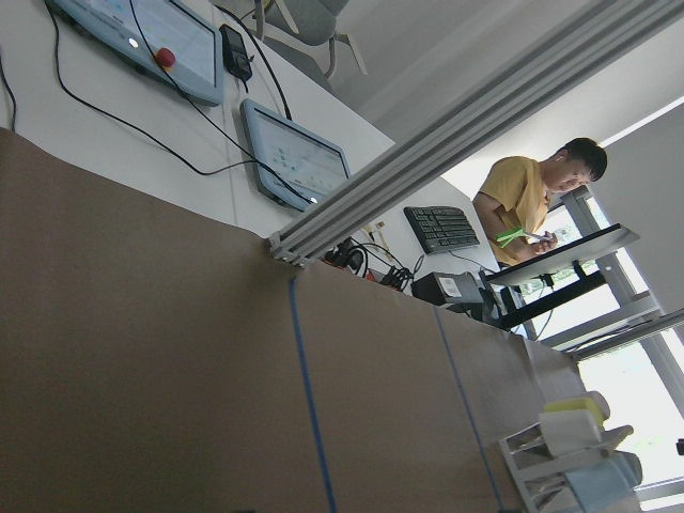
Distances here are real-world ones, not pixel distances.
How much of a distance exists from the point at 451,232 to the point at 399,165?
1.012 meters

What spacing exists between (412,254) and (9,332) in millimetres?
1003

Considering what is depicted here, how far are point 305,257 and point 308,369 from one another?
0.518 ft

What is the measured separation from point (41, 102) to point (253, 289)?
375mm

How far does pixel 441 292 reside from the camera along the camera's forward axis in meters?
1.155

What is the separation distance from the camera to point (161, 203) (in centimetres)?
58.0

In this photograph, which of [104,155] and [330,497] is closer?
[330,497]

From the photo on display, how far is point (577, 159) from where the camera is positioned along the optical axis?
6.973 ft

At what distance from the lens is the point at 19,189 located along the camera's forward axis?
0.457m

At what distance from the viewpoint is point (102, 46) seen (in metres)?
0.784

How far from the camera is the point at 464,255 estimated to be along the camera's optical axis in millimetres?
1579

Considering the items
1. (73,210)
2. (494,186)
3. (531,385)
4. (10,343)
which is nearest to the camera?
(10,343)

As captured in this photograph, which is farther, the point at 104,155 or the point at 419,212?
the point at 419,212

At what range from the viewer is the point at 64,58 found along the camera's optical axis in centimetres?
71.4

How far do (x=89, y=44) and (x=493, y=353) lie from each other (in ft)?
3.174

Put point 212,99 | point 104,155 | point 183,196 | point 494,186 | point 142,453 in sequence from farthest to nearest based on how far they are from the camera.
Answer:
point 494,186 > point 212,99 > point 183,196 > point 104,155 > point 142,453

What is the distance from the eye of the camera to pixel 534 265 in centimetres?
118.0

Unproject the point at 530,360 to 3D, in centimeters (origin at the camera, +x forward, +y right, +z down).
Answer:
(126.2, 47.7, 25.8)

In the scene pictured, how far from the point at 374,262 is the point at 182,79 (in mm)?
541

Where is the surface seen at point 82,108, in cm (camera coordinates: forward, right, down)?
(69.8, -36.5, -21.2)

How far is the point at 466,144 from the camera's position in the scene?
1.813 ft

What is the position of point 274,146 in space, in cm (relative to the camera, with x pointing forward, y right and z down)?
(97.9, -13.5, -22.1)

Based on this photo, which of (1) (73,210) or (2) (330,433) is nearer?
(1) (73,210)
